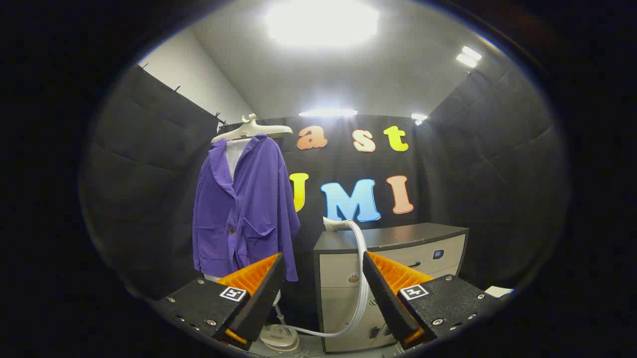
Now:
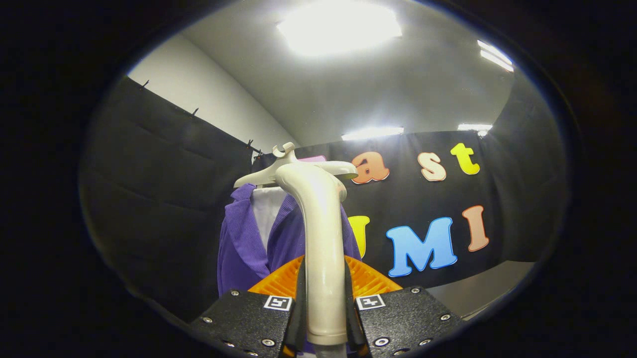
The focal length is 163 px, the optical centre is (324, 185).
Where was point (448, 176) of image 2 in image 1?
[377, 149]
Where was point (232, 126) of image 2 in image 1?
[202, 100]
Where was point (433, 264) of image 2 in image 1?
[359, 217]
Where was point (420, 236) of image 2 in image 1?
[348, 192]
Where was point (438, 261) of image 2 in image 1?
[363, 215]
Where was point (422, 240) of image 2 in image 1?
[349, 195]
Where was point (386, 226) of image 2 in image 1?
[321, 182]
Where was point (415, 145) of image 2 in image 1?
[353, 124]
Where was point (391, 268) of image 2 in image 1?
[325, 216]
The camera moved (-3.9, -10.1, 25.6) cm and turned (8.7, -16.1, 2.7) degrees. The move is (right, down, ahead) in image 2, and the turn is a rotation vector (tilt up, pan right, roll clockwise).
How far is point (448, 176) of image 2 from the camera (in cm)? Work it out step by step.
Same point in image 1: (377, 149)
Lens distortion: too large to triangulate
Depth by eye: about 73.4 cm
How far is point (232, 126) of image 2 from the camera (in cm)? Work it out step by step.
Same point in image 1: (202, 100)
Lens distortion: too large to triangulate
Depth by eye: about 153.4 cm
